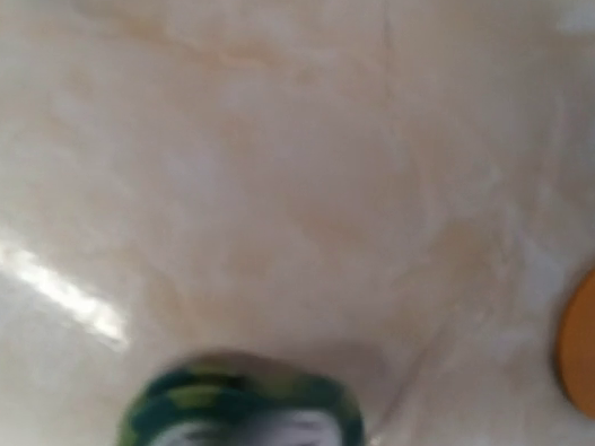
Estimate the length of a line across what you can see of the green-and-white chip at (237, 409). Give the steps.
Real span: about 5.4 cm
Endpoints: (128, 409), (359, 409)
Span in pixels = 359 - 128 = 231 px
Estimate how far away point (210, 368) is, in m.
0.127
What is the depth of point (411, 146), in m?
0.130
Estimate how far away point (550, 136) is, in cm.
13.2
